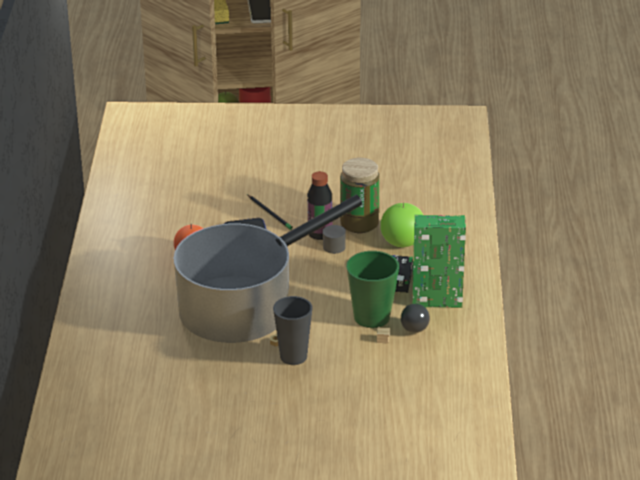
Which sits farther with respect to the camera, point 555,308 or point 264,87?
point 264,87

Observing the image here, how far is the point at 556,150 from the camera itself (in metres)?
5.19

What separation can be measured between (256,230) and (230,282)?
4.56 inches

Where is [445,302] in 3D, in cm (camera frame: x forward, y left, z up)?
(333.2, -22.1, -11.0)

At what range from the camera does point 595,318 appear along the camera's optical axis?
14.976ft

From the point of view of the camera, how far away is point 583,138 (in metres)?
5.24

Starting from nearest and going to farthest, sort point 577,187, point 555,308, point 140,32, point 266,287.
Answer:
point 266,287 → point 555,308 → point 577,187 → point 140,32

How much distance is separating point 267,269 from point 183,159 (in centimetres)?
45.8

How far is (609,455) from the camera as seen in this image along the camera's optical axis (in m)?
4.16

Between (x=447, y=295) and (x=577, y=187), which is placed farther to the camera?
(x=577, y=187)

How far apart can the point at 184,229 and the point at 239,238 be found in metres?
0.12

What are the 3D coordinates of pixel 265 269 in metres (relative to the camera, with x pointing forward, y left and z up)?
(3.385, 0.098, -0.053)

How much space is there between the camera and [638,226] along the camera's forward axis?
4.89m

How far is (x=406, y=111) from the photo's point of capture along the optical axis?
3893mm

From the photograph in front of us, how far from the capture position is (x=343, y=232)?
347.1cm

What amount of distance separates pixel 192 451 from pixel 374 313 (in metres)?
0.44

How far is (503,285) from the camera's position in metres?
4.68
